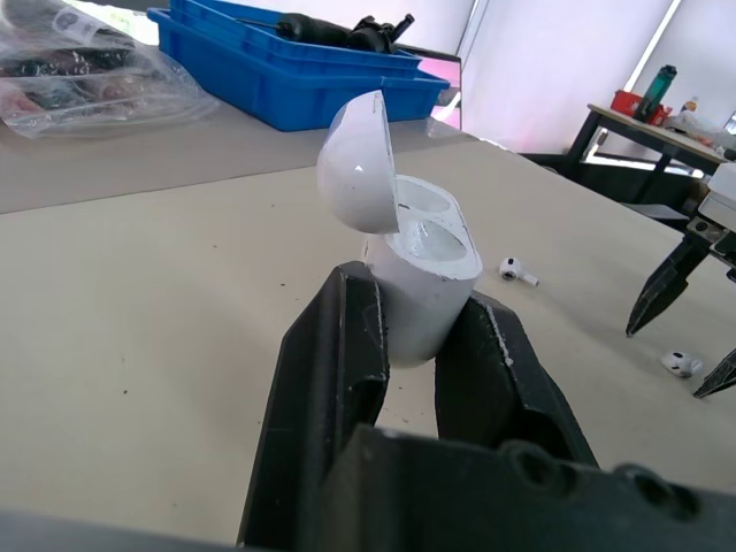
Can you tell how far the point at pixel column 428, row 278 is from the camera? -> 7.6 centimeters
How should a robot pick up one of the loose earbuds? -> Grip it lightly by its stem or sides, as it is small and easily knocked away.
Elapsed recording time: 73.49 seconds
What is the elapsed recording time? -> The elapsed recording time is 73.49 seconds.
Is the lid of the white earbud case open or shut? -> Open
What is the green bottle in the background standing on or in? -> A red container on a table
